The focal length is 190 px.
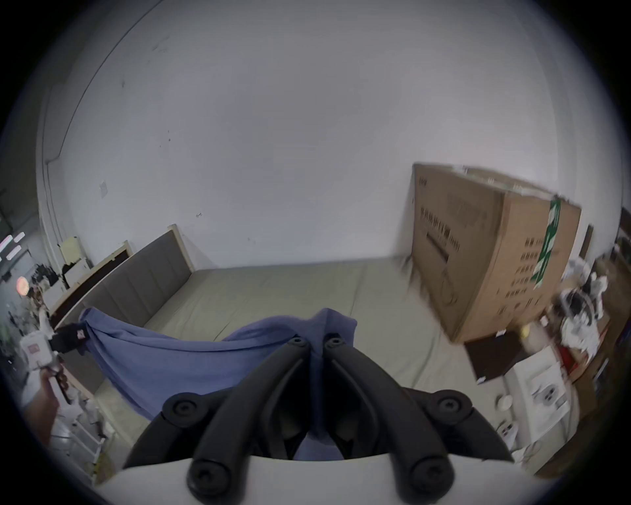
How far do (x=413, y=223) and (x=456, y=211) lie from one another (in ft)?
1.477

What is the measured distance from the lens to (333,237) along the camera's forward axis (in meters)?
1.019

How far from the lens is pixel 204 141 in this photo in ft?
2.662

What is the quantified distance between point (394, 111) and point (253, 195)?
84.1 cm

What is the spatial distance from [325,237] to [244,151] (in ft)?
2.113

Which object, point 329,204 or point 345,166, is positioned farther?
point 329,204

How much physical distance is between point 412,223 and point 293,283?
2.333ft

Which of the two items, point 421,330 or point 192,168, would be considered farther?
point 192,168

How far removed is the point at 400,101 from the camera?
62.7 centimetres

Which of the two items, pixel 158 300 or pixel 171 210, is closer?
pixel 158 300

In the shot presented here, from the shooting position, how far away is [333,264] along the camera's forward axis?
102.6 centimetres

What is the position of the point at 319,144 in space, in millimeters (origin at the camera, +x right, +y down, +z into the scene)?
(22, -514, 792)

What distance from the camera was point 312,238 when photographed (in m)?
1.036

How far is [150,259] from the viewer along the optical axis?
2.799 feet

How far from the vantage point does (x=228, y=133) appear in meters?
0.790

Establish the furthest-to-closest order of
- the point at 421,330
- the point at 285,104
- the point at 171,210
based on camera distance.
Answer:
the point at 171,210 > the point at 285,104 > the point at 421,330

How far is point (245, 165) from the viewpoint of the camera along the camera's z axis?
874mm

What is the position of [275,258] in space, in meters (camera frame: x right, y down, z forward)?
(-0.243, 0.035, 1.129)

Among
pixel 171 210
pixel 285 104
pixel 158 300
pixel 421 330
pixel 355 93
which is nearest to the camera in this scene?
pixel 421 330

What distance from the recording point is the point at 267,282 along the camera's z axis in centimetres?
97.0

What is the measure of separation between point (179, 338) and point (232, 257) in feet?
2.082

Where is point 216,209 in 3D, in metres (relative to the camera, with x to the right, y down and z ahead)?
(-0.599, -0.260, 1.014)

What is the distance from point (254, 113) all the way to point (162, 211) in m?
0.966
